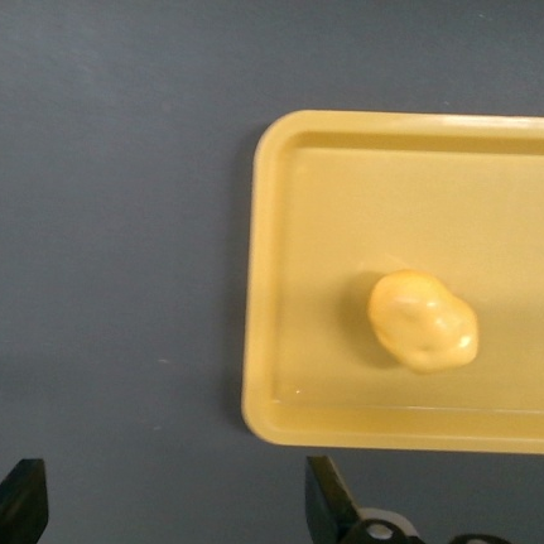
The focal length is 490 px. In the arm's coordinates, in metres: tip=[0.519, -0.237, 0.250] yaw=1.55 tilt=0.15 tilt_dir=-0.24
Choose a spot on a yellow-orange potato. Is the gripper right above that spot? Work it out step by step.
Yellow-orange potato: pixel (422, 321)
Spot straight below the gripper: (205, 310)
Error right in the image: about 0.159 m
Error up in the image: about 0.004 m
Image right, in the arm's axes = (cos(yaw), sin(yaw)) = (cos(1.55), sin(1.55)) = (0.021, 1.000)
Image up, in the arm's axes = (-sin(yaw), cos(yaw)) = (-1.000, 0.021)
Move = error right * image right + error up * image up = 0.159 * (0.021, 1.000) + 0.004 * (-1.000, 0.021) = (-0.001, 0.159) m
Target = tip + move = (0.519, -0.237) + (-0.001, 0.159) = (0.518, -0.078) m
Length of the move = sqrt((-0.001)^2 + 0.159^2) = 0.159 m
Lined up (within 0.02 m)? 0.159 >= 0.02, so no
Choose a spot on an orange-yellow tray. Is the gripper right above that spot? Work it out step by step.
Orange-yellow tray: pixel (260, 290)
Spot straight below the gripper: (205, 310)
Error right in the image: about 0.045 m
Error up in the image: about 0.023 m
Image right, in the arm's axes = (cos(yaw), sin(yaw)) = (cos(1.55), sin(1.55)) = (0.021, 1.000)
Image up, in the arm's axes = (-sin(yaw), cos(yaw)) = (-1.000, 0.021)
Move = error right * image right + error up * image up = 0.045 * (0.021, 1.000) + 0.023 * (-1.000, 0.021) = (-0.022, 0.045) m
Target = tip + move = (0.519, -0.237) + (-0.022, 0.045) = (0.497, -0.192) m
Length of the move = sqrt((-0.022)^2 + 0.045^2) = 0.050 m
Lined up (within 0.02 m)? 0.050 >= 0.02, so no
